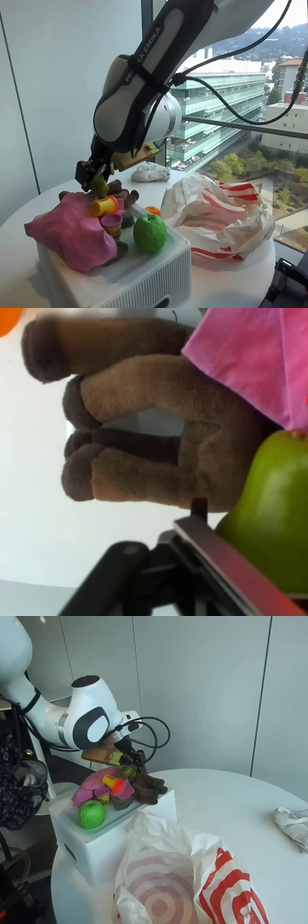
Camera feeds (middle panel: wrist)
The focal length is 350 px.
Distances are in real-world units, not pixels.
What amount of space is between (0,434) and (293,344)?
416 millimetres

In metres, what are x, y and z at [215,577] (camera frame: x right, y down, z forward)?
(0.016, 0.031, 0.091)

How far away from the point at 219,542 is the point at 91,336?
4.80 inches

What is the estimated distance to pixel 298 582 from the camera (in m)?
0.122

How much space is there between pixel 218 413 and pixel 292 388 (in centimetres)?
3.9

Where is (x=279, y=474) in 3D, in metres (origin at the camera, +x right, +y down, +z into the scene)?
(0.048, 0.005, 0.128)

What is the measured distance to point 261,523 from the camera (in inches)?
5.10

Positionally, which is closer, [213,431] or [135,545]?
[135,545]

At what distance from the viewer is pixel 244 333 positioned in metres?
0.147

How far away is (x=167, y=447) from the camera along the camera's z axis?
0.224 metres

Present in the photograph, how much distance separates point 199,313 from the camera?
0.191 m

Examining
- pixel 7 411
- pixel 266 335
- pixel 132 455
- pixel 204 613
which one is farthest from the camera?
pixel 7 411

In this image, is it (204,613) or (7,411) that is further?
(7,411)

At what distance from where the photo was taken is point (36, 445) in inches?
18.89

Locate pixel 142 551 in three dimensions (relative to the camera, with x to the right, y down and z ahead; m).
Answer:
(-0.003, 0.028, 0.110)

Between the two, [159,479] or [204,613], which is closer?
[204,613]

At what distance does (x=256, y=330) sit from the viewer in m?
0.146

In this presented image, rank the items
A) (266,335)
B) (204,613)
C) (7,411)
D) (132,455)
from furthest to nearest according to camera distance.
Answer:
(7,411)
(132,455)
(266,335)
(204,613)

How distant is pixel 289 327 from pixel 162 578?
4.25 inches

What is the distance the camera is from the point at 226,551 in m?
0.102

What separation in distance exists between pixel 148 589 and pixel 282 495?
60mm

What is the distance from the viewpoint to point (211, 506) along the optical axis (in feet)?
0.656
